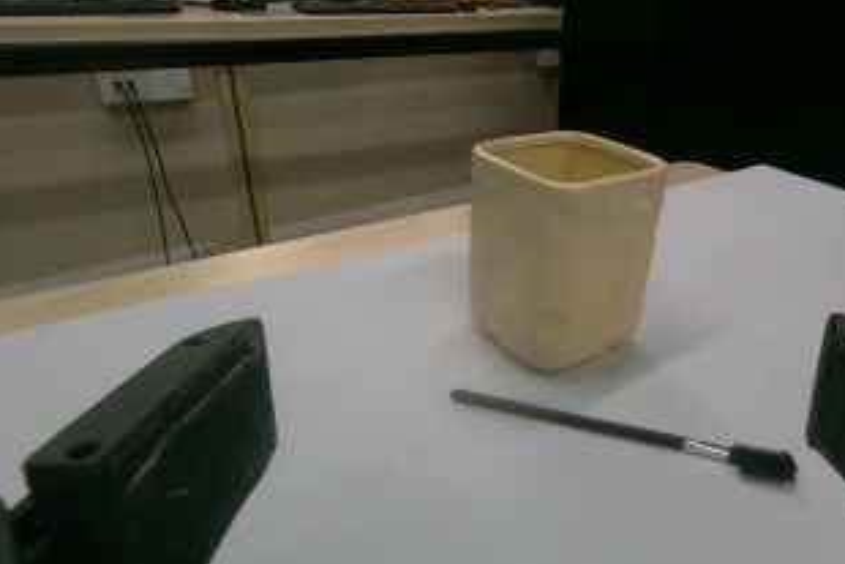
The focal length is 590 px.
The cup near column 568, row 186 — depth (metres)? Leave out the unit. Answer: 0.264
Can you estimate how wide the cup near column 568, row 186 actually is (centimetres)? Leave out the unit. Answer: 9.5
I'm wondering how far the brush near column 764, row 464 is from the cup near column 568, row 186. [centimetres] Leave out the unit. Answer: 15.3
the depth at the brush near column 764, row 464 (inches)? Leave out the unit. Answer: 10.4
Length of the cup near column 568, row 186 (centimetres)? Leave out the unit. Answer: 13.8
